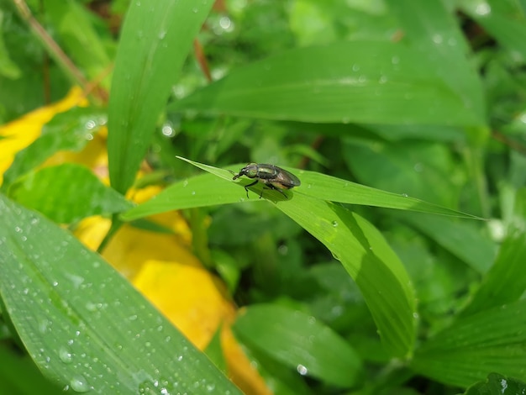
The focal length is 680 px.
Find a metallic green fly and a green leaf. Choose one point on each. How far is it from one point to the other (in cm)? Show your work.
Metallic green fly: pixel (269, 177), depth ~ 9.7 cm
Green leaf: pixel (308, 187), depth ~ 9.3 cm
Difference in the image plane ~ 0.6 cm
Depth difference = 9.7 - 9.3 = 0.4 cm
Straight-line distance = sqrt(difference in the image plane**2 + depth difference**2) = sqrt(0.6**2 + 0.4**2) = 0.7 cm
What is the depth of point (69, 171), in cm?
10.6
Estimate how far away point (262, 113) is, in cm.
12.4
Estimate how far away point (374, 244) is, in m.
0.094
